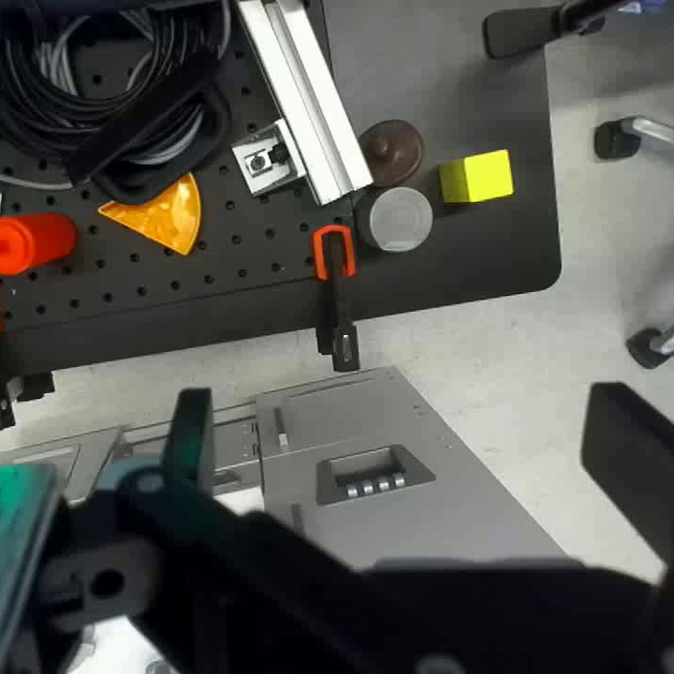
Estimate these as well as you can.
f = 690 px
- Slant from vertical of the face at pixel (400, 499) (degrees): 3°
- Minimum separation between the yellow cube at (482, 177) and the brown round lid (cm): 1.8 centimeters
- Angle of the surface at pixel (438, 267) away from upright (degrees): 90°
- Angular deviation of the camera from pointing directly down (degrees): 17°
